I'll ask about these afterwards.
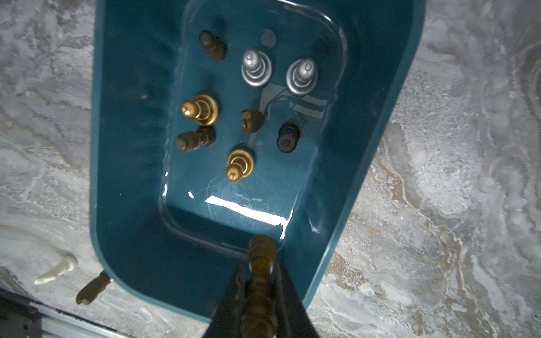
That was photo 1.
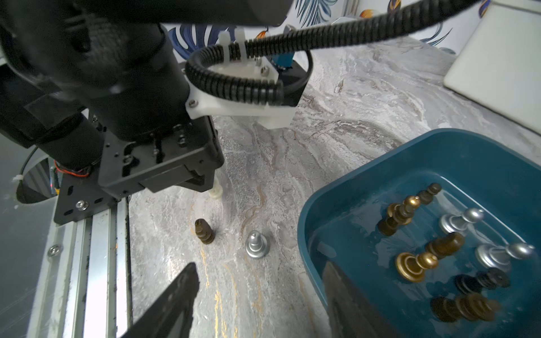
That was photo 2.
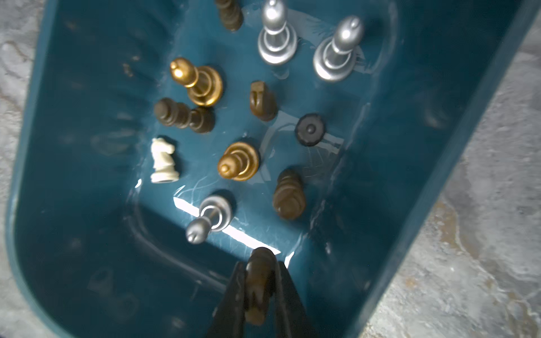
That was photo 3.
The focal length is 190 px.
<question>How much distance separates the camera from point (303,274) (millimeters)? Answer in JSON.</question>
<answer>{"answer_mm": 129}</answer>
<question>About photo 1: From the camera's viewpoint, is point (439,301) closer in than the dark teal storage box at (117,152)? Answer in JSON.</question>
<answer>{"answer": false}</answer>
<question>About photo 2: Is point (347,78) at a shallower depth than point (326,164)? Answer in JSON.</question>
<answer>{"answer": false}</answer>
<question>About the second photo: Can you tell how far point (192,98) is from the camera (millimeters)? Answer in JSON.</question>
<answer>{"answer_mm": 112}</answer>
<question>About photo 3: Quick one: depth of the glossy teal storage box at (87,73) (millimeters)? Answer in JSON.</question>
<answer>{"answer_mm": 94}</answer>
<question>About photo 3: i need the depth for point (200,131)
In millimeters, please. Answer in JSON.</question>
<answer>{"answer_mm": 129}</answer>
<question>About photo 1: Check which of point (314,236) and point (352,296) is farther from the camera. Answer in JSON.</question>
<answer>{"answer": "point (352,296)"}</answer>
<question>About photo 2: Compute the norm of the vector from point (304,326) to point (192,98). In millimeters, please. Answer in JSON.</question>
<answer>{"answer_mm": 199}</answer>
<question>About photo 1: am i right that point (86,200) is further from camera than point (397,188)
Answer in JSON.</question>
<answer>{"answer": true}</answer>
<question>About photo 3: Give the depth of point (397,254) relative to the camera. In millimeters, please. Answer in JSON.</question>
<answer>{"answer_mm": 68}</answer>
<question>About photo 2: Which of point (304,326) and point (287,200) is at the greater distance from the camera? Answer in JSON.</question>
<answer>{"answer": "point (287,200)"}</answer>
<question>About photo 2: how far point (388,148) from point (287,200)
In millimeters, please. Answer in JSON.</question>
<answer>{"answer_mm": 178}</answer>
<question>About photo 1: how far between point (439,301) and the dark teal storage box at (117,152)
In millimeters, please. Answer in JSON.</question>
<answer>{"answer_mm": 324}</answer>
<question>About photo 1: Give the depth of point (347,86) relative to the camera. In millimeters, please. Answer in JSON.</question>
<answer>{"answer_mm": 148}</answer>
